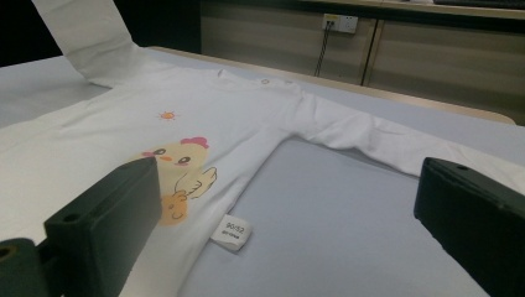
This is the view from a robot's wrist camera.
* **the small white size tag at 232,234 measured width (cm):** 2.2
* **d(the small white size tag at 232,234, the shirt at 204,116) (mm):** 182
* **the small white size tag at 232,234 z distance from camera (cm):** 18.1
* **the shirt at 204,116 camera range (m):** 0.328
